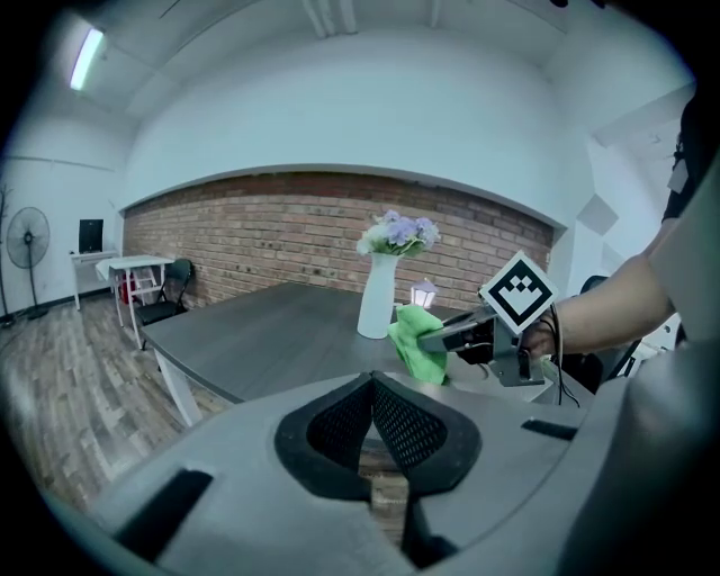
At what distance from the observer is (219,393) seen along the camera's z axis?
0.195m

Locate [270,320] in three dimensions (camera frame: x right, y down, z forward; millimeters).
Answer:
(-284, 94, 465)

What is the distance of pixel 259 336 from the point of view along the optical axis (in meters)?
0.368

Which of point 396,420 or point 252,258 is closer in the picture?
point 396,420

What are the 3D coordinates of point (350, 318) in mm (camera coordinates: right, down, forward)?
(-53, 105, 583)

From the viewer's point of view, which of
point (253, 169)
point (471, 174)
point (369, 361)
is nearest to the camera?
point (369, 361)

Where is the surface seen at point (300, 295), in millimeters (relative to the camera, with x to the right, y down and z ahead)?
(-300, 30, 760)

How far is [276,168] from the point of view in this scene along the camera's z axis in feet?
2.617

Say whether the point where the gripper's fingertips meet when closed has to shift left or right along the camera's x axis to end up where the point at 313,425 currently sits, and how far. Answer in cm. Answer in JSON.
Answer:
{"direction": "left", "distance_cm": 2.9}

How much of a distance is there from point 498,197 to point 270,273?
1.405 m

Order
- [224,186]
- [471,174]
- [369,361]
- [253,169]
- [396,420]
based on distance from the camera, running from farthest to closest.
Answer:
[224,186] → [253,169] → [471,174] → [369,361] → [396,420]

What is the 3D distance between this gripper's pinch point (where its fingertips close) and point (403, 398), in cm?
3.6

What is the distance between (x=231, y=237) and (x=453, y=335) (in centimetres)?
139.7

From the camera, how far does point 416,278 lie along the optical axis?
0.929 m

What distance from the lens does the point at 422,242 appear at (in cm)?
38.9

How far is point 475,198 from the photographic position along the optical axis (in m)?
0.814

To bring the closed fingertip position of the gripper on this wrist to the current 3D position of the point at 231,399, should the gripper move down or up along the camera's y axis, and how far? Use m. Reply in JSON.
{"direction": "down", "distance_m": 0.119}

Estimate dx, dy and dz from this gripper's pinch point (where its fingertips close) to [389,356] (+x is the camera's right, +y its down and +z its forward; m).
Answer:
(0.050, 0.109, 0.282)

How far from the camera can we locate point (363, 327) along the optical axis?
470mm

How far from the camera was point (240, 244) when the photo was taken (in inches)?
39.32

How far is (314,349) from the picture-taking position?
371 millimetres

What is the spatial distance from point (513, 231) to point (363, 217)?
918 mm

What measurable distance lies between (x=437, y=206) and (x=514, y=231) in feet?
1.735

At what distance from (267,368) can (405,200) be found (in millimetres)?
953

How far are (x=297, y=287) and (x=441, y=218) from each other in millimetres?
876
